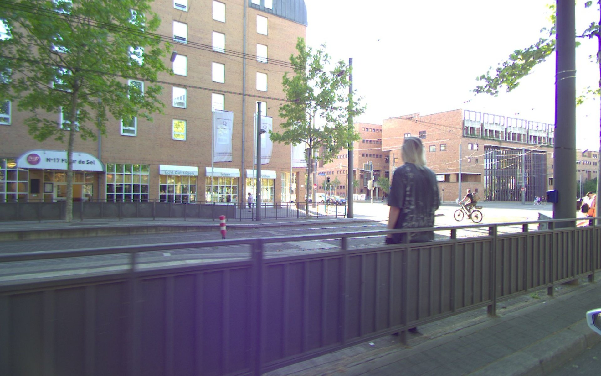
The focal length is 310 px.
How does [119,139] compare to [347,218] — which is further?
[119,139]

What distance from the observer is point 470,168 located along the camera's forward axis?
7025 centimetres

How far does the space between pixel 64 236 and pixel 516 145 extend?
91493mm

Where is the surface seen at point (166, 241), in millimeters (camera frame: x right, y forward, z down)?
(-4150, 9396, 1499)

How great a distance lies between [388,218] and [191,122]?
2767cm

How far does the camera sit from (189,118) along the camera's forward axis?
90.2 ft

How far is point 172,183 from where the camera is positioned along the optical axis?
3238 centimetres

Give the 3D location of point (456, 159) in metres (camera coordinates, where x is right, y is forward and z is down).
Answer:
(34.44, 68.97, -6.58)

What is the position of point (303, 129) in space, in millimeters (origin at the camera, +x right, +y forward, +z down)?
(25, 19804, -3773)

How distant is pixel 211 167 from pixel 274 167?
6.56m

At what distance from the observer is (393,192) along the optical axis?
9.05 ft

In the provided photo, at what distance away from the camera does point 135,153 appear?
83.2 feet

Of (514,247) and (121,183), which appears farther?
(121,183)

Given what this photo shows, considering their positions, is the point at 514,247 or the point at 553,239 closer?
the point at 514,247

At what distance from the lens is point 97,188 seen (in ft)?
78.8

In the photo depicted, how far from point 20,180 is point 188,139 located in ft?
47.8

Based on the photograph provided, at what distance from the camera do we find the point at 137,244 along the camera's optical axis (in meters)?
8.82

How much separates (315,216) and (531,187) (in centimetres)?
7852

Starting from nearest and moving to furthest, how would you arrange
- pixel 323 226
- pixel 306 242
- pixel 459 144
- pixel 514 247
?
pixel 514 247, pixel 306 242, pixel 323 226, pixel 459 144

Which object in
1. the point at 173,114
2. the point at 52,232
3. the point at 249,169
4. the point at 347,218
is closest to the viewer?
the point at 52,232

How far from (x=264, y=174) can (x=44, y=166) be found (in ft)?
55.5

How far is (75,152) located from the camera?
2112cm

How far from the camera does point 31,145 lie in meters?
22.1
